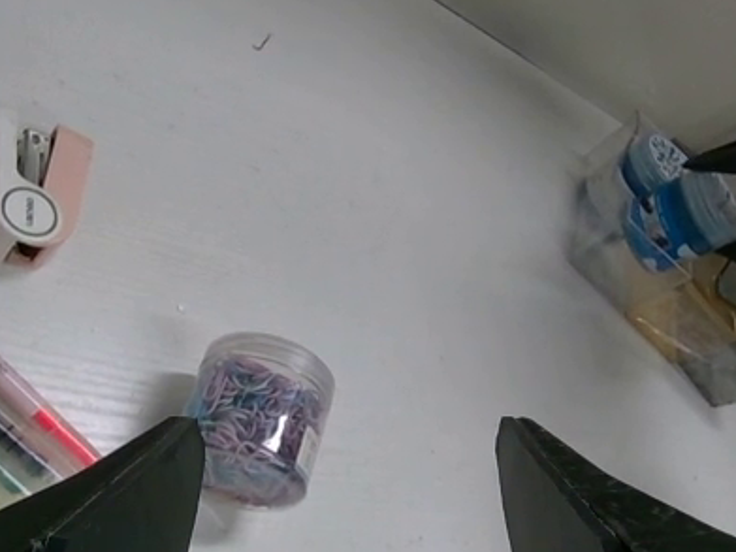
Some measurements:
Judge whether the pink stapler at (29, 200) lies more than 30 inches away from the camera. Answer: No
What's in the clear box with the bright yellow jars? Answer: The jars in the clear box are blue, not yellow, and there is something brown in there with them.
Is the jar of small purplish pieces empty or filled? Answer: It is filled with small purplish pieces.
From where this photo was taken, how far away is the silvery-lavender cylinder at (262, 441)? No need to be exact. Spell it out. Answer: Eleven inches
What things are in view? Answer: Stapler, jars, clear box, pens, gripper fingers
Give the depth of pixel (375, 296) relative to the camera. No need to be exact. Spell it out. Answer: Seventeen inches
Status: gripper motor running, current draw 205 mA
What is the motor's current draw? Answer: The motor is drawing 205 mA.
